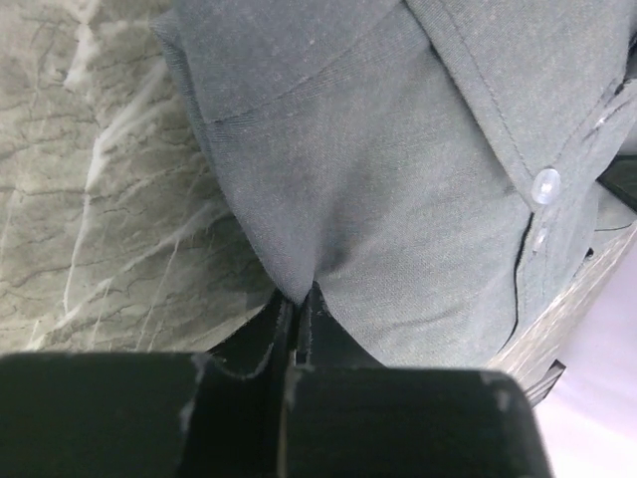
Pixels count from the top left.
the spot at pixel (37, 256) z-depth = 10 centimeters
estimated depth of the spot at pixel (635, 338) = 49 centimeters
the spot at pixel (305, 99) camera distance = 11 centimeters
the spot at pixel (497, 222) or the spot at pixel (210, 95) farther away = the spot at pixel (497, 222)
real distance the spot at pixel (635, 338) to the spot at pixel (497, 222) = 46 centimeters
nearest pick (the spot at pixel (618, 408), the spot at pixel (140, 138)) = the spot at pixel (140, 138)
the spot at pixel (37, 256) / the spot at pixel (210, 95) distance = 6 centimeters
